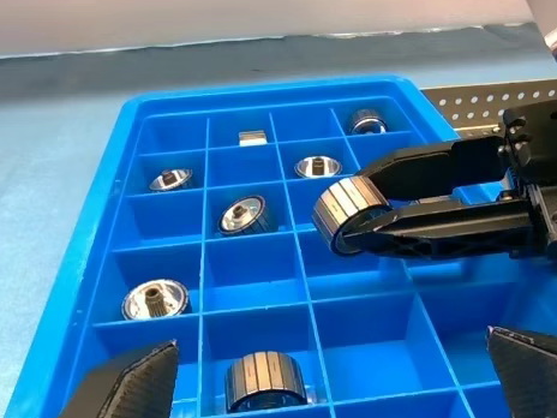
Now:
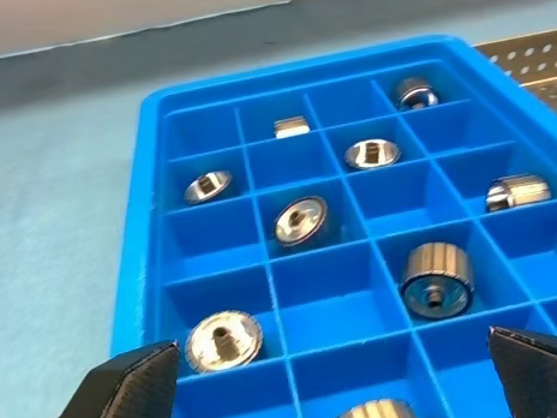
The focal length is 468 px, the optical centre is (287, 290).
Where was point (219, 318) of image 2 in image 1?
[154, 283]
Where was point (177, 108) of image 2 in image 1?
[155, 113]
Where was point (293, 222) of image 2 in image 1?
[235, 215]
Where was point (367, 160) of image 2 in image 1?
[314, 172]
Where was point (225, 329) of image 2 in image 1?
[156, 291]
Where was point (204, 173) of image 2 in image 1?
[170, 169]
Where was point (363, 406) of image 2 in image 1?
[253, 354]
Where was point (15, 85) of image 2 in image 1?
[20, 82]
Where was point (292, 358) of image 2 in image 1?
[204, 315]
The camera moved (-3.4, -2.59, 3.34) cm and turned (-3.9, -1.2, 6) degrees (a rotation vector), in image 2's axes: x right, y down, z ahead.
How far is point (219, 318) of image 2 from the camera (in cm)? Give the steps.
In image 1: (154, 283)
Lens distortion: small
With the camera's turn undone = (154, 283) rotated by (3.9, 1.2, -6) degrees = (163, 265)
Disparity in x = 163 - 219 = -56 px
Pixels from centre = 163 - 287 = -124 px
Depth = (focal length * move right - pixels from centre * move ahead) / disparity = (468 * (-3.4) - (-124) * 3.34) / (-56) = (-1591.2 - (-414.16)) / (-56) = -1177.04 / (-56) = 21.0 cm
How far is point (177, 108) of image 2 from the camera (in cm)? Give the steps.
In image 1: (155, 113)
Lens distortion: small
With the camera's turn undone = (155, 113) rotated by (3.9, 1.2, -6) degrees = (142, 92)
Disparity in x = 142 - 177 = -35 px
Pixels from centre = 142 - 287 = -145 px
Depth = (focal length * move right - pixels from centre * move ahead) / disparity = (468 * (-3.4) - (-145) * 3.34) / (-35) = (-1591.2 - (-484.3)) / (-35) = -1106.9 / (-35) = 31.6 cm
